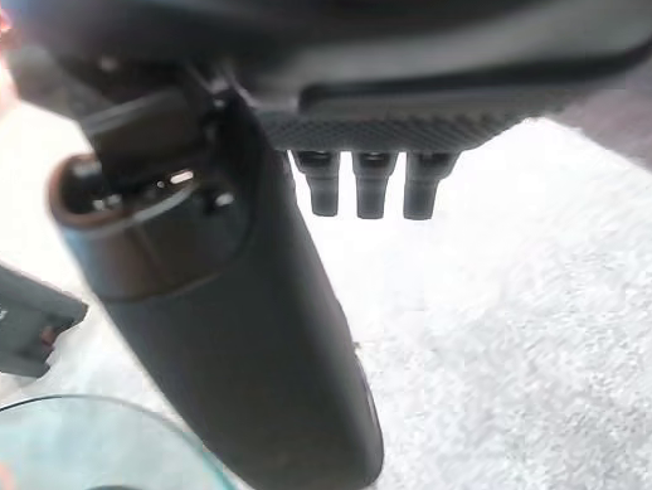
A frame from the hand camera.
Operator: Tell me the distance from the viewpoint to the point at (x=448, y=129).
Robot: 2.7 in
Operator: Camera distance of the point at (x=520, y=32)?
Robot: 1.9 in
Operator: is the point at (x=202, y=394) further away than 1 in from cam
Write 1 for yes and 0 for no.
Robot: 1
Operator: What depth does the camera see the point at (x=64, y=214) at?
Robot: 2.4 in
